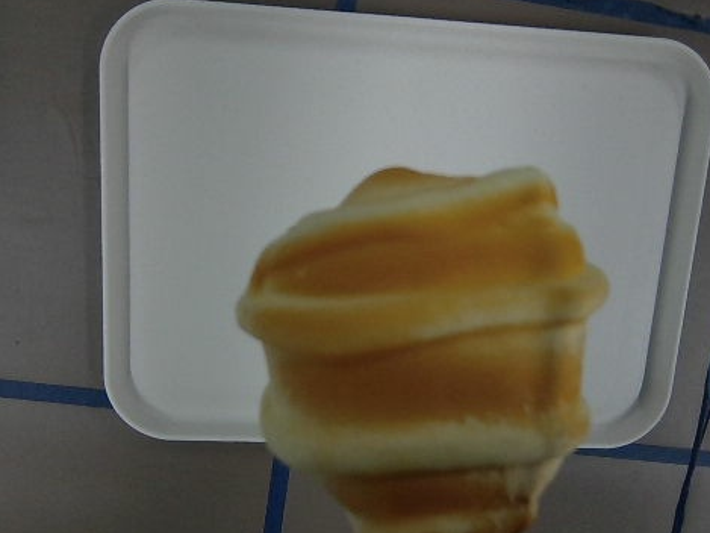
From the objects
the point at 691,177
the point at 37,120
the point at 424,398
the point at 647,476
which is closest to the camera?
the point at 424,398

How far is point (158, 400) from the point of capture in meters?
0.375

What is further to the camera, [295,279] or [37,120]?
[37,120]

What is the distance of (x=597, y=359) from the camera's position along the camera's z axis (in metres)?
0.388

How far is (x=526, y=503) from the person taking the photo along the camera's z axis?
112 millimetres

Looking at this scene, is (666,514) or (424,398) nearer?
(424,398)

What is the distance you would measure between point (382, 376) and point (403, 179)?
35 millimetres

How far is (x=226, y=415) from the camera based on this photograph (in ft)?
1.243

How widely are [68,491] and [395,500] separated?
0.329m

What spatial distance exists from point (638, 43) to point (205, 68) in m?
0.216

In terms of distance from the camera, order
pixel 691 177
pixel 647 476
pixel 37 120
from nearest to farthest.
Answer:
pixel 37 120
pixel 691 177
pixel 647 476

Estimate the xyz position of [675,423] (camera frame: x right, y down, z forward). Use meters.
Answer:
(0.184, 0.090, 0.400)

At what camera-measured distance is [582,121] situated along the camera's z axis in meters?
0.361

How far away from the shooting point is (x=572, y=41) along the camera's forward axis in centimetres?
35.2

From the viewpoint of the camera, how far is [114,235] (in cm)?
35.4

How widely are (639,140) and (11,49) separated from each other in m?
0.315

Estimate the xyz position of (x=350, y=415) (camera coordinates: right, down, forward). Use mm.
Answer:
(-1, 23, 109)

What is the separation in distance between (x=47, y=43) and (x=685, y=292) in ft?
1.146

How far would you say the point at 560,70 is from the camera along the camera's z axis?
355mm

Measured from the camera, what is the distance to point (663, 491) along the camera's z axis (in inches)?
16.08

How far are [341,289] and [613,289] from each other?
0.998ft

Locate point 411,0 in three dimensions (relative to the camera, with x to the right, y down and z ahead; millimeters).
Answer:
(27, -130, 345)

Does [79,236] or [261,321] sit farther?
[79,236]
